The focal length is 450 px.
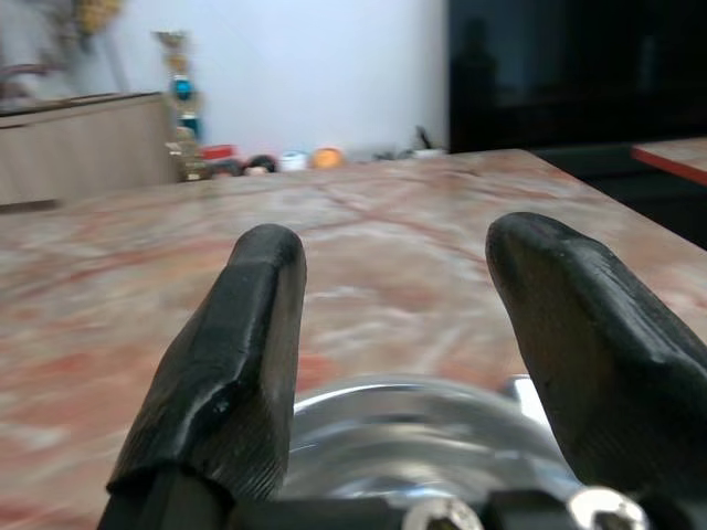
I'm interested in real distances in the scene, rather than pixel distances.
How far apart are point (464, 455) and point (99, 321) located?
0.359 metres

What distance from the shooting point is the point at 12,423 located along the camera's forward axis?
0.914ft

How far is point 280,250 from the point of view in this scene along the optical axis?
82 millimetres

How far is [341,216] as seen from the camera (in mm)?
776

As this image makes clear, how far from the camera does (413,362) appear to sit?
0.303 meters

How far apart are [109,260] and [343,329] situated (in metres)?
0.396

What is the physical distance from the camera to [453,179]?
0.792 m

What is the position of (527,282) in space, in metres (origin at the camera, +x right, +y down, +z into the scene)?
(0.033, 0.004, 0.085)

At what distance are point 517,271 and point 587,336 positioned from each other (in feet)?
0.089

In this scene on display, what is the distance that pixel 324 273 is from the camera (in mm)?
475

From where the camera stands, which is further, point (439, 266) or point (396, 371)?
point (439, 266)

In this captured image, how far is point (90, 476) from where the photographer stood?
0.231m

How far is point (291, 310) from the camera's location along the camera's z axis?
78 mm

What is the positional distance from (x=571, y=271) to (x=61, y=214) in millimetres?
943

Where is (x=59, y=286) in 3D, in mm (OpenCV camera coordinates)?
(-333, 30, 502)

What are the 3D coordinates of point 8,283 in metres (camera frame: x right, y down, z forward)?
(-0.411, 0.028, 0.528)

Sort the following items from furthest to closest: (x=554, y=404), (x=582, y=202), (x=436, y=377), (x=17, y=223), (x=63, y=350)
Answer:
(x=17, y=223) → (x=582, y=202) → (x=63, y=350) → (x=436, y=377) → (x=554, y=404)

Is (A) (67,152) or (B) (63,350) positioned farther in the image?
(A) (67,152)

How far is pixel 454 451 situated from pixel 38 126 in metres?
1.024

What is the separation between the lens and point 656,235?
48.5 cm

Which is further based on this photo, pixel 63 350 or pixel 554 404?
pixel 63 350

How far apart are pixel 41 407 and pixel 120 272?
0.267m

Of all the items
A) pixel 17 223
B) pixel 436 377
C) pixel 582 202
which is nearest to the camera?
pixel 436 377
